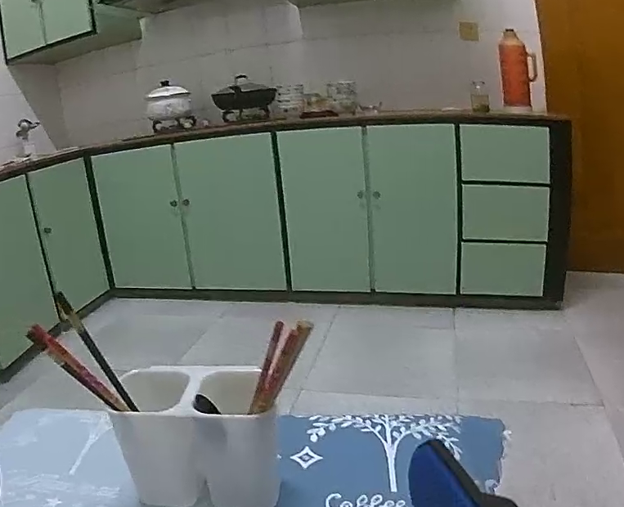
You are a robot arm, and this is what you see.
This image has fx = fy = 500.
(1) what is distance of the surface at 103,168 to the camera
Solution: 223.1 cm
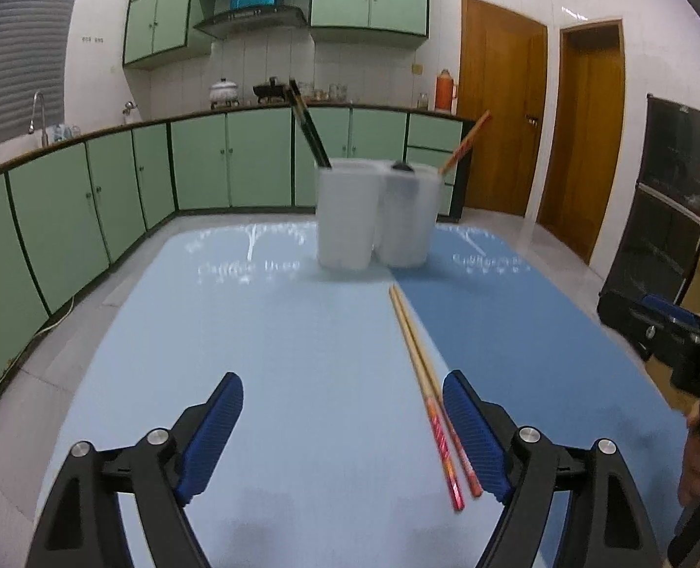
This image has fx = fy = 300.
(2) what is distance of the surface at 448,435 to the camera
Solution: 17.9 cm
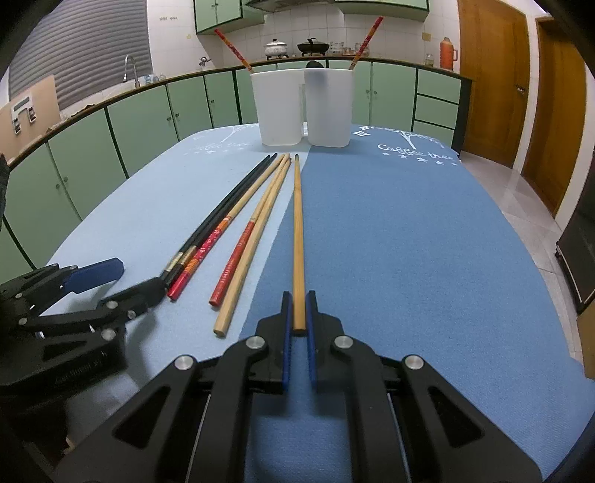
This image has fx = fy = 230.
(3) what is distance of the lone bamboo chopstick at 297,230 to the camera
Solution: 17.4 cm
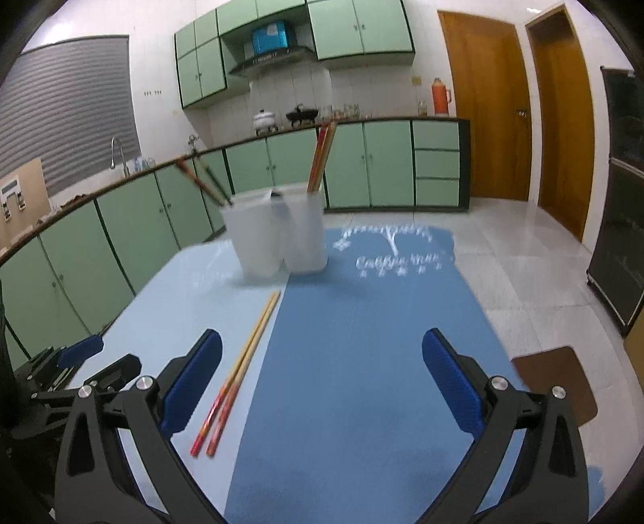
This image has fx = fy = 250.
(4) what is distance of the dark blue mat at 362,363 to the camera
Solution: 22.3 cm
